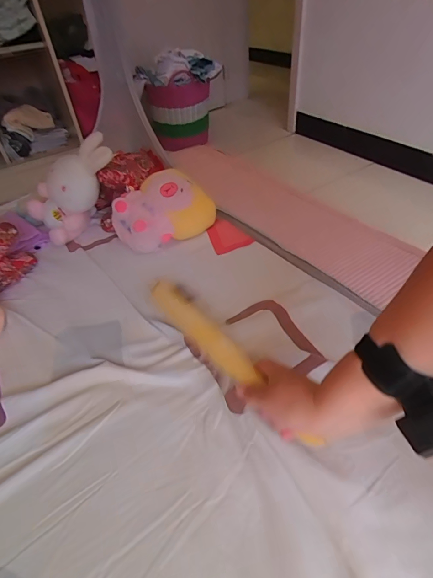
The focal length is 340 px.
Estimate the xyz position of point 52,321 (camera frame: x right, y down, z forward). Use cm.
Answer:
(-29.4, 5.9, 61.0)

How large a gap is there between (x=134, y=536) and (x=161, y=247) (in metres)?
0.503

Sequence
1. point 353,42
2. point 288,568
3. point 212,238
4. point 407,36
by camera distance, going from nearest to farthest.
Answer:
1. point 288,568
2. point 212,238
3. point 407,36
4. point 353,42

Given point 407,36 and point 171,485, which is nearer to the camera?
point 171,485

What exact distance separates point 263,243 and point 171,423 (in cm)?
40.3

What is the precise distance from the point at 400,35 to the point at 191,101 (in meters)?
0.918

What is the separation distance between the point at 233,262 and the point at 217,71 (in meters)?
1.402

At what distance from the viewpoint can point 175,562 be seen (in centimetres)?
35.7

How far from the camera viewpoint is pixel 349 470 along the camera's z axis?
403 millimetres

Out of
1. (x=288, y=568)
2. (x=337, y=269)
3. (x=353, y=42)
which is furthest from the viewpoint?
(x=353, y=42)

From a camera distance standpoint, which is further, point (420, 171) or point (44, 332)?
point (420, 171)

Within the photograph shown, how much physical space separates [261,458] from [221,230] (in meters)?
0.473

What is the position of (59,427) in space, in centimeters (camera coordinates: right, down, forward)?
(-21.9, 19.3, 47.4)

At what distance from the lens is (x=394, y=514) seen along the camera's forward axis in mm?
375

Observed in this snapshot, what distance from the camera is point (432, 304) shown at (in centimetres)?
27.7

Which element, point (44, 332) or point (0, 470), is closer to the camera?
point (0, 470)

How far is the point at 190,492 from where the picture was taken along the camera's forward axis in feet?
1.333

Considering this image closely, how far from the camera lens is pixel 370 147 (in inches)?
61.53

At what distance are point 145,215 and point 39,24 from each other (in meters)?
1.294

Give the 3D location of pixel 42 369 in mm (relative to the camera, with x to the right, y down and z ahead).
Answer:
(-276, 128, 538)

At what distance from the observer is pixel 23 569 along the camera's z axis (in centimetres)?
36.4

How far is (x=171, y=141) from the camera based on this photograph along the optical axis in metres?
1.710

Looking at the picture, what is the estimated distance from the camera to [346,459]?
410 mm
